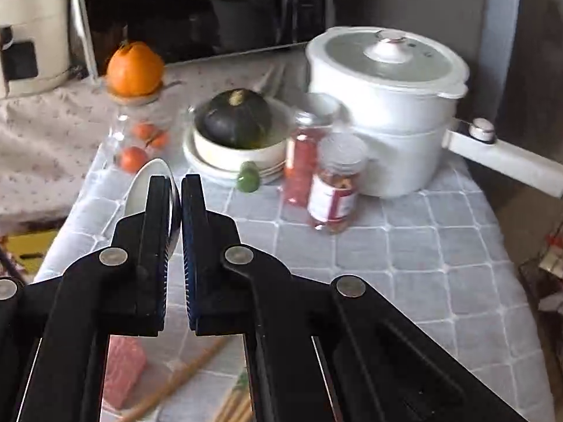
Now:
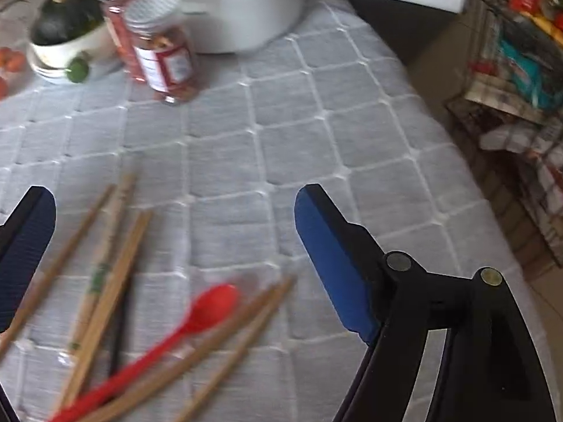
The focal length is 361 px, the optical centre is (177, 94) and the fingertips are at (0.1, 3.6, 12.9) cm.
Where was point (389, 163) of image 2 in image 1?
[484, 314]
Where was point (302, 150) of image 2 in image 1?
[424, 295]
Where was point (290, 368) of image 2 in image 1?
out of view
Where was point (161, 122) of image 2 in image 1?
[311, 248]
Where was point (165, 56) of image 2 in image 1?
[342, 195]
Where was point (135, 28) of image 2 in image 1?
[327, 165]
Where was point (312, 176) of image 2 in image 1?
[429, 318]
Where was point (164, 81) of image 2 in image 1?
[328, 214]
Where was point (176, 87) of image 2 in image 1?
[335, 221]
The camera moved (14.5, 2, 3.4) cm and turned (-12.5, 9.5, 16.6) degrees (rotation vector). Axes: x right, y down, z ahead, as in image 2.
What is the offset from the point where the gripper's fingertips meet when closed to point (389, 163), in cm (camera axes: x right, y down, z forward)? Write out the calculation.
In image 1: (484, 314)
Lens distortion: too large to triangulate
Estimated depth ≈ 27.9 cm
Right of the camera ≈ 19.1 cm
Down from the camera ≈ 6.2 cm
From the fingertips = (right, down, depth) - fingertips = (19.1, 6.2, 27.9) - (0.1, 3.6, 12.9) = (19.0, 2.6, 15.0) cm
If I closed now, would that point be between the fingertips? no
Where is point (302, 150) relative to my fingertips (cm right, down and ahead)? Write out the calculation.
In image 1: (424, 295)
Lens distortion: too large to triangulate
Estimated depth ≈ 32.0 cm
Right of the camera ≈ 11.7 cm
Down from the camera ≈ 5.3 cm
From the fingertips = (right, down, depth) - fingertips = (11.7, 5.3, 32.0) - (0.1, 3.6, 12.9) = (11.6, 1.7, 19.1) cm
If I closed now, would that point be between the fingertips? no
